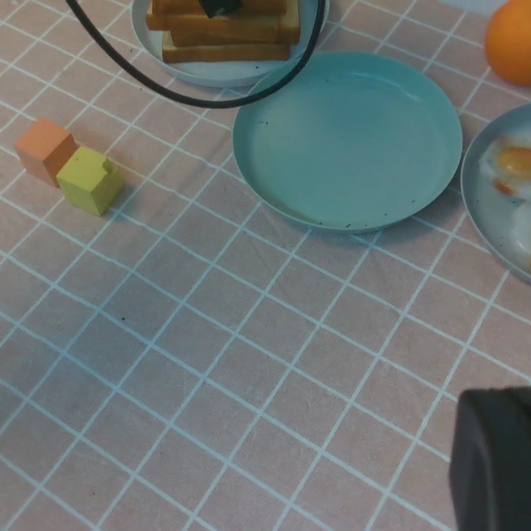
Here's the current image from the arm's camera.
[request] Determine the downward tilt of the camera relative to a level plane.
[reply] around 60 deg
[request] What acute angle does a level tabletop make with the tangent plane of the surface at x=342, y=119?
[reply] around 0 deg
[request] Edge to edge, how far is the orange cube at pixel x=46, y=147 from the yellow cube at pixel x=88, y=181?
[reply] around 1.0 cm
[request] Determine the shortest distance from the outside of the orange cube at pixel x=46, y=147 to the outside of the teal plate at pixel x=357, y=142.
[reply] around 12.8 cm
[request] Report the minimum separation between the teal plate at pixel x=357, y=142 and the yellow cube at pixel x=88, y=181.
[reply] around 9.7 cm
